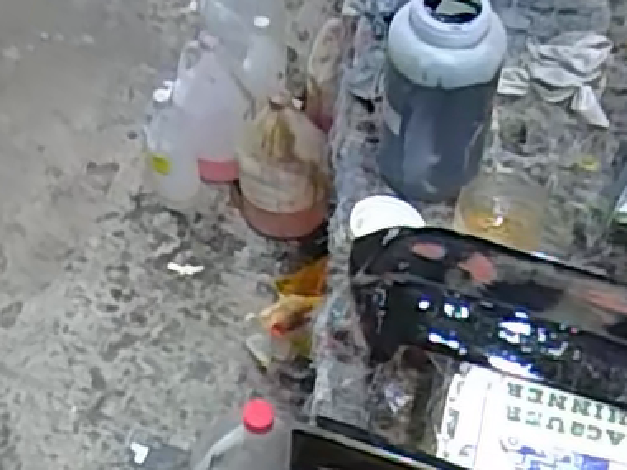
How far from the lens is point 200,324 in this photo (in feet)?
5.294

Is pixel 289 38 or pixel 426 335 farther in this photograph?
pixel 289 38

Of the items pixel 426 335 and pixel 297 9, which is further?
pixel 297 9

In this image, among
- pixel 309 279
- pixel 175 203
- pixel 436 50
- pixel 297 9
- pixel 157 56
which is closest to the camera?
pixel 436 50

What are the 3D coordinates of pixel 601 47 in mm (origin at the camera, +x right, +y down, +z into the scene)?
(281, -184, 929)

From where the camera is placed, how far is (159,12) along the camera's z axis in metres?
2.084

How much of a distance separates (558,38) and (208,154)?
2.969ft

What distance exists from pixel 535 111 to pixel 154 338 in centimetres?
86.4

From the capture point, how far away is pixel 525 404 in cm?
59.5

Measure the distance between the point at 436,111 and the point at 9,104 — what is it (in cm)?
134.6

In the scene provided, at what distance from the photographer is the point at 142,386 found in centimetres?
153.3

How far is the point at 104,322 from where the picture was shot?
160.1cm

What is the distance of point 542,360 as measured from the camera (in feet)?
1.995

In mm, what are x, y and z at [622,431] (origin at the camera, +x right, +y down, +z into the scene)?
(192, 122, 587)

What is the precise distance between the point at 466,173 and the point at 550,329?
23.2cm

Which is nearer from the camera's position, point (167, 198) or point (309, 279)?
point (309, 279)

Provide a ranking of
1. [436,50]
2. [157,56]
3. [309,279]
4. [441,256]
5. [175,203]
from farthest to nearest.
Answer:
[157,56]
[175,203]
[309,279]
[436,50]
[441,256]

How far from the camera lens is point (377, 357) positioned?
0.723 m

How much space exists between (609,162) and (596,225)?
0.097 meters

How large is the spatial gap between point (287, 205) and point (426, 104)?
3.000 feet

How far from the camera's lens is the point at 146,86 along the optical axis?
1.958 m

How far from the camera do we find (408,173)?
823mm

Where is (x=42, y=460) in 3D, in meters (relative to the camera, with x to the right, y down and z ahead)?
(-0.400, 0.334, 1.452)
